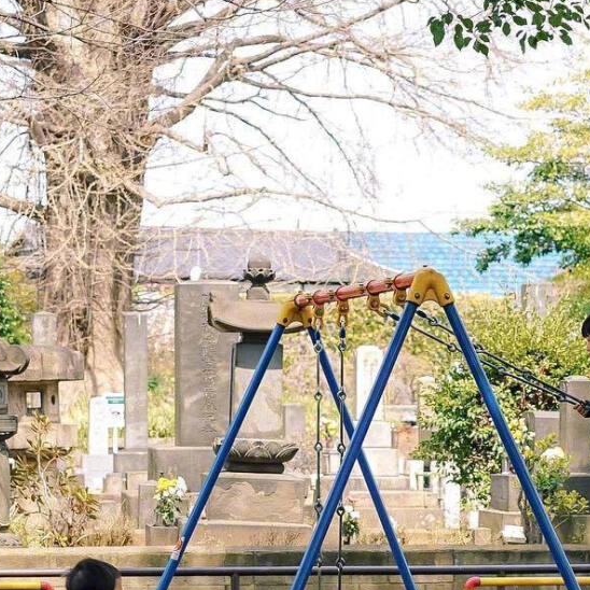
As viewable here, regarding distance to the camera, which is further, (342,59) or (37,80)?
(342,59)

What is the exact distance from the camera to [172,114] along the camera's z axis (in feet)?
77.3

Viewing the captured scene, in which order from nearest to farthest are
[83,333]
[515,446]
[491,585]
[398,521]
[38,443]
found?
1. [515,446]
2. [491,585]
3. [38,443]
4. [398,521]
5. [83,333]

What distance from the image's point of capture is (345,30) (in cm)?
2283

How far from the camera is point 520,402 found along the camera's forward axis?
20380 mm

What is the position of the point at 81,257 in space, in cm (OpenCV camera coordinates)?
(-308, -53, 2367)

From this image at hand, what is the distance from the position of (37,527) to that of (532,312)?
33.7 feet

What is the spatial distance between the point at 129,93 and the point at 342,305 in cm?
1123

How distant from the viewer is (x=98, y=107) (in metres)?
19.4

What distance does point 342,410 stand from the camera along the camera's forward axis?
418 inches

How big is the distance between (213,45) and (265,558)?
10.7 meters

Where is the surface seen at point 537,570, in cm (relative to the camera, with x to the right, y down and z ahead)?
(198, 224, 1305)

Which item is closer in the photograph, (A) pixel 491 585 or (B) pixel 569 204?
(A) pixel 491 585

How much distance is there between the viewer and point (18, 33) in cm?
1826

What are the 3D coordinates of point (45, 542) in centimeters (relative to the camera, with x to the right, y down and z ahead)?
(-230, 228, 1495)

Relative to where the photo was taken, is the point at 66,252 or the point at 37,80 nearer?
the point at 37,80

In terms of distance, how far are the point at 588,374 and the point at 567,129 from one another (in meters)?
17.5

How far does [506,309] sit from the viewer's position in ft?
77.2

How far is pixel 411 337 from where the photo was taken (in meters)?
37.8

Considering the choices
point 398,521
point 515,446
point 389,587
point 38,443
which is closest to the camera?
point 515,446

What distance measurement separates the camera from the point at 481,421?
20900mm

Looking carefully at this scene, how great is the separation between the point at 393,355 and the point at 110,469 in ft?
62.9

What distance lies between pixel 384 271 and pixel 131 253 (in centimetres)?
452
